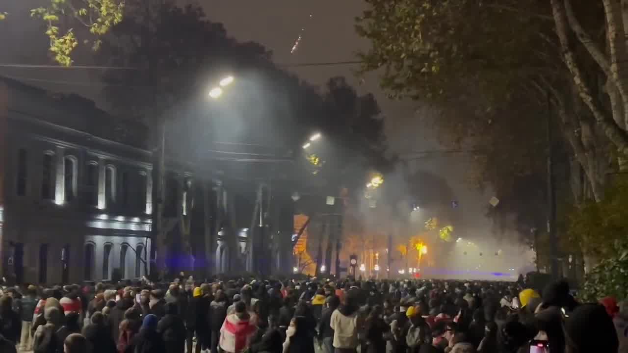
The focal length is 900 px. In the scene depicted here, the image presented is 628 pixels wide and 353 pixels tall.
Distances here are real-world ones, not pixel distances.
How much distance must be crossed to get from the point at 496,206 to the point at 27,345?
3617 cm

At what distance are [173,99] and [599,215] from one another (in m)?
36.5

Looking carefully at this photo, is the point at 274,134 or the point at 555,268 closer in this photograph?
the point at 555,268

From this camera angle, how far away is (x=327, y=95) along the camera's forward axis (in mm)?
73062

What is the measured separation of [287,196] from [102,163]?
91.8 feet

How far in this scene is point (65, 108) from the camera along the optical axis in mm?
44094

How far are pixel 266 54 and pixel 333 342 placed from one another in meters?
48.1

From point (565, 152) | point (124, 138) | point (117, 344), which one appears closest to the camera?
point (117, 344)

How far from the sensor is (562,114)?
87.7 feet

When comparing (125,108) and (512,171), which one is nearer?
(512,171)

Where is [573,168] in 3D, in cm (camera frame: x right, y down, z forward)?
(1082, -34, 3756)

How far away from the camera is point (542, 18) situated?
21.1 meters

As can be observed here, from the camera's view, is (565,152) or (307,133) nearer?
(565,152)

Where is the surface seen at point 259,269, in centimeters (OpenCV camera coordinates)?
(-395, 675, 6500)

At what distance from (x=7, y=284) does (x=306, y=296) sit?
13777 millimetres

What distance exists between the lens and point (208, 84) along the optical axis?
55.0m

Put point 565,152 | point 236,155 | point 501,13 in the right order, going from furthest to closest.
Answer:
1. point 236,155
2. point 565,152
3. point 501,13

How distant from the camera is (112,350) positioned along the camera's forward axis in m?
12.0

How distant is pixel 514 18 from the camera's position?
2327 centimetres

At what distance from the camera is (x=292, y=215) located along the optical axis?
77438 mm

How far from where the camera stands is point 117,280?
1671 inches

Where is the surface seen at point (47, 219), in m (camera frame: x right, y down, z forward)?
(-12.41, 2.02, 41.91)

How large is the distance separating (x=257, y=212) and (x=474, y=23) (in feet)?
156
